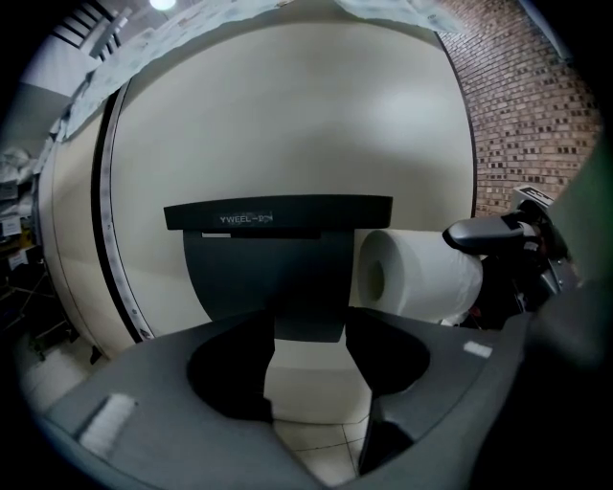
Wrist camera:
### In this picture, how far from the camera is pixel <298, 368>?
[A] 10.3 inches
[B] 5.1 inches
A

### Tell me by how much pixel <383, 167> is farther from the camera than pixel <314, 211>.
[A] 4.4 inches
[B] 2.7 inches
B

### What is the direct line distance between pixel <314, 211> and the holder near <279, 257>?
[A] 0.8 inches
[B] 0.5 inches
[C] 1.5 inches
C

